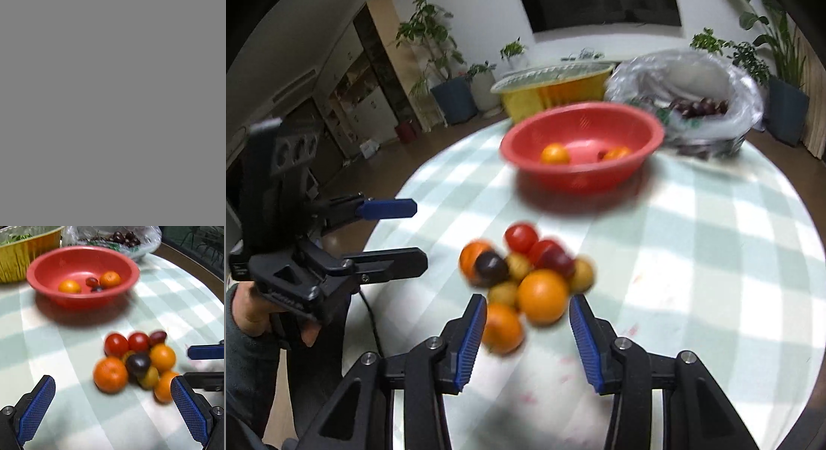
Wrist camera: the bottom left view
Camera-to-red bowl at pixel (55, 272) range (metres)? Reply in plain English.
About 0.290 meters.

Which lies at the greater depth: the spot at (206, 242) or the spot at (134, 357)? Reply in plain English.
It's the spot at (206, 242).

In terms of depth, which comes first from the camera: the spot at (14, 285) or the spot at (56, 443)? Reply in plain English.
The spot at (56, 443) is closest.

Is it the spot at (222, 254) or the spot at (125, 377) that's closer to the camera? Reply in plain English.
Should be the spot at (125, 377).

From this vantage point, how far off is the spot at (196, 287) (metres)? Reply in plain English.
Looks like 0.379 meters.

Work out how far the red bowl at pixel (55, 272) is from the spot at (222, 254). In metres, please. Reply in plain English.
Best guess: 2.433 meters.

